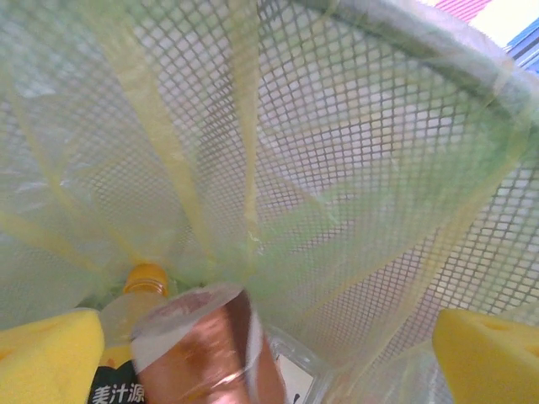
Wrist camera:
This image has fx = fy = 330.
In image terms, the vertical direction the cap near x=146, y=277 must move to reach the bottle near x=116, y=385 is down.
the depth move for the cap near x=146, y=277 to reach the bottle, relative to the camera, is closer
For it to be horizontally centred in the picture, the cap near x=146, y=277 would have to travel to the right.
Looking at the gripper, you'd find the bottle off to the left in this shot.
